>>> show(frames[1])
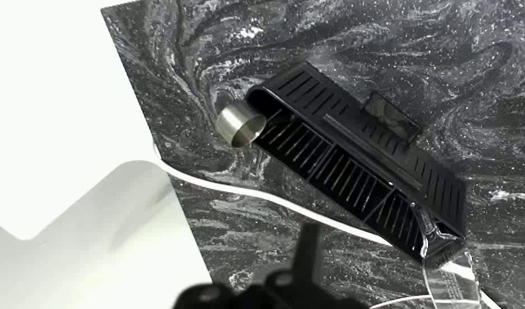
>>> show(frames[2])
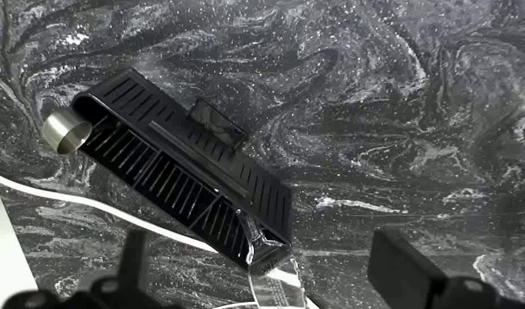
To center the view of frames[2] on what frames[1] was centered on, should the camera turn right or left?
left
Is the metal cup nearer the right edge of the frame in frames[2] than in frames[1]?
no
